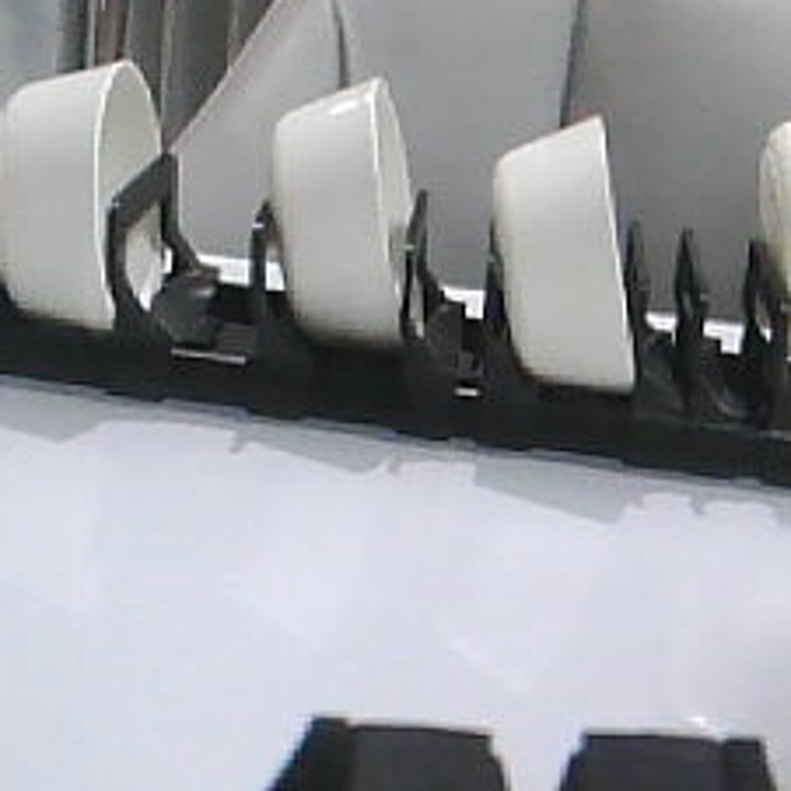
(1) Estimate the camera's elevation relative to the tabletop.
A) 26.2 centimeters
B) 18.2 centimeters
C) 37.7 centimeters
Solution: A) 26.2 centimeters
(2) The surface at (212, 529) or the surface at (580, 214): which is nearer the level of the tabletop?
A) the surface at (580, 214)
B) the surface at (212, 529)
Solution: B) the surface at (212, 529)
